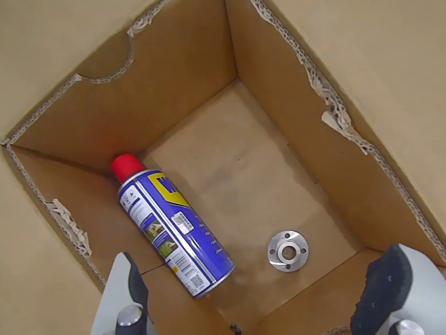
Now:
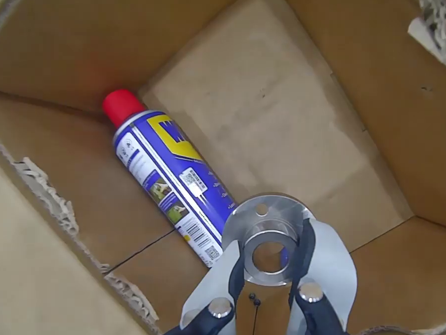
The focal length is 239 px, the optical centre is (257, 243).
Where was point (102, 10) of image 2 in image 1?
[121, 100]
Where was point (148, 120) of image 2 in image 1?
[148, 176]
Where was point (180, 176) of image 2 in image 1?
[171, 218]
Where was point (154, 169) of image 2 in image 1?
[151, 213]
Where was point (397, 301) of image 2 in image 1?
[347, 308]
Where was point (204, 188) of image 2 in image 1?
[191, 227]
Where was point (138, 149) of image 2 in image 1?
[139, 197]
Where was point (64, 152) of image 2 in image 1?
[81, 198]
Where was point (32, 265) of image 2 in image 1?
[49, 282]
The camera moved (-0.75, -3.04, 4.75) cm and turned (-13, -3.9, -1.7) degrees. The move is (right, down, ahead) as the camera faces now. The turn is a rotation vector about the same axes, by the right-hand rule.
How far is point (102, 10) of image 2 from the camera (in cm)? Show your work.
Same point in image 1: (121, 100)
Lens distortion: too large to triangulate
Estimated depth ≈ 14.6 cm
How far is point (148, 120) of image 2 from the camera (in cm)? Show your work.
Same point in image 1: (148, 176)
Lens distortion: small
Corrected for the turn = (148, 176) rotated by (13, 3.9, 1.7) degrees = (161, 112)
Disparity in x = 161 - 148 = 13 px
Pixels from centre = 161 - 257 = -96 px
Depth = (focal length · move right - pixels from centre · move ahead) / disparity = (239 · (-0.75) - (-96) · 4.75) / 13 = (-179.25 - (-456)) / 13 = 276.75 / 13 = 21.3 cm
